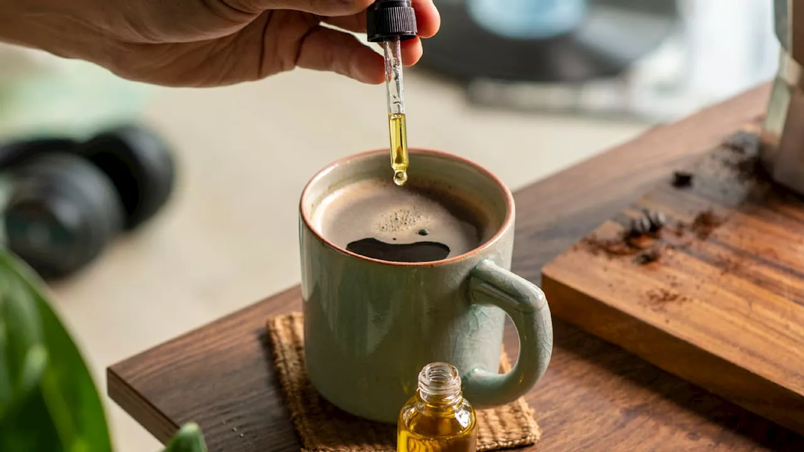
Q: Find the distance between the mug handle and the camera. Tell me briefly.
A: That's 544 mm.
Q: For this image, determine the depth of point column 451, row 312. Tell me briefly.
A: The depth is 559 mm.
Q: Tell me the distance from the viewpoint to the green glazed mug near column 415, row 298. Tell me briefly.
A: 552 mm or so.
